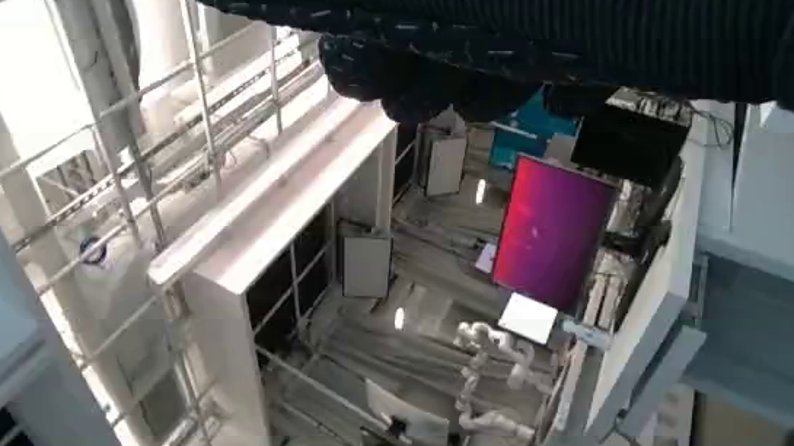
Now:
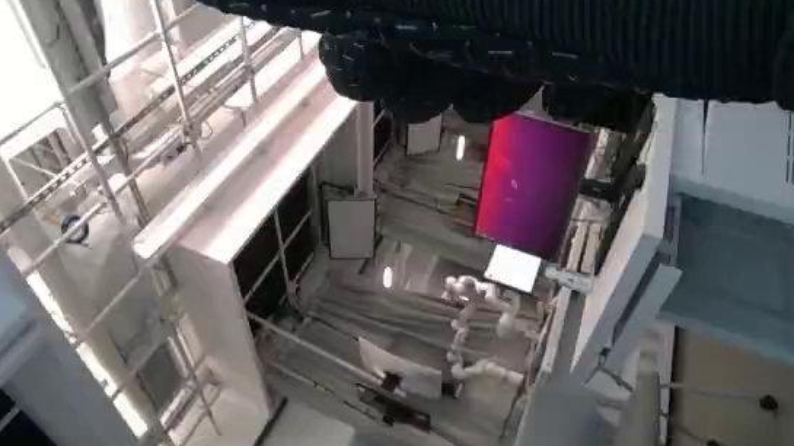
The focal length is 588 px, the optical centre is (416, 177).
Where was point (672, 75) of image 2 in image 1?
on the gripper
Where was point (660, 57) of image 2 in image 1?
on the gripper
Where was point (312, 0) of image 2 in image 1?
on the gripper
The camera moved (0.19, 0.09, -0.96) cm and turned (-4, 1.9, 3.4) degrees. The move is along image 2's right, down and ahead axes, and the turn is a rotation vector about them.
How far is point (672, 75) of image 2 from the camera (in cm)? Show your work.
Same point in image 1: it moves with the camera, so can't triangulate
Estimated depth ≈ 6.1 cm
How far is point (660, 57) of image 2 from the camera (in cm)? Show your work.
Same point in image 1: it moves with the camera, so can't triangulate
Estimated depth ≈ 6.0 cm
